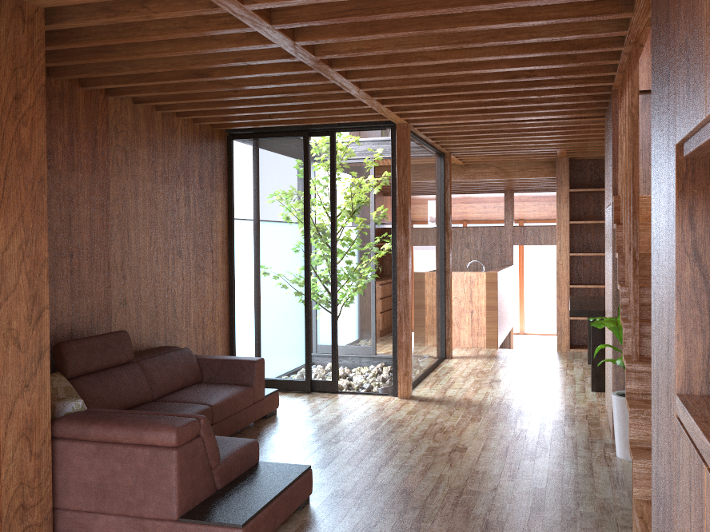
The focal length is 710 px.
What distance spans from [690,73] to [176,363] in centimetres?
409

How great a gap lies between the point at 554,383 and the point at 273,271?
109 inches

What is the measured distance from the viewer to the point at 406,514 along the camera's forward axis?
3.42 metres

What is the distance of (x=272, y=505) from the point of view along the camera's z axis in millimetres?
3126

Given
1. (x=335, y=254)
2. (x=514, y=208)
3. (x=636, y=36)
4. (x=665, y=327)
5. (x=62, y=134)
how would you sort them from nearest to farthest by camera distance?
1. (x=665, y=327)
2. (x=636, y=36)
3. (x=62, y=134)
4. (x=335, y=254)
5. (x=514, y=208)

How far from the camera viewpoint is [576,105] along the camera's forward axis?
17.1ft

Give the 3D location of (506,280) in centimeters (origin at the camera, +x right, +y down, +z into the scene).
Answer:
(209, 20, 971)

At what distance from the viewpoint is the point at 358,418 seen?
17.4 ft

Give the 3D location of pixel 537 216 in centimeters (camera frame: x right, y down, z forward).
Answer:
(283, -77, 1086)

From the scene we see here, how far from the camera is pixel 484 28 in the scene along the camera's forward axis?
3.23m

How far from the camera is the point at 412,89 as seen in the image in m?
4.71

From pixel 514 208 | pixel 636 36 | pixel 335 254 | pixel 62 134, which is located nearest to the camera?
pixel 636 36

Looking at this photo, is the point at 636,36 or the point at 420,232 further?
the point at 420,232

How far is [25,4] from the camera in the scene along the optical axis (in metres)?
2.89

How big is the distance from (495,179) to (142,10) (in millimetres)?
6490

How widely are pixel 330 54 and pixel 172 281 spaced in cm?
253

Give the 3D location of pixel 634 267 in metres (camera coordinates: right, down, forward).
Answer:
(1.40, 0.01, 3.50)

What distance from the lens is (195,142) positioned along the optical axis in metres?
5.83

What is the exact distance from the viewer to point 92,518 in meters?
3.06

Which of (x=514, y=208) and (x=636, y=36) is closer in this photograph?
(x=636, y=36)

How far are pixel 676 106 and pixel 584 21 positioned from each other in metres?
1.53

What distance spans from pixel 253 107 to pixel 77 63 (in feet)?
5.41

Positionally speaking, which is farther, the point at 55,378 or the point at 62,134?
the point at 62,134
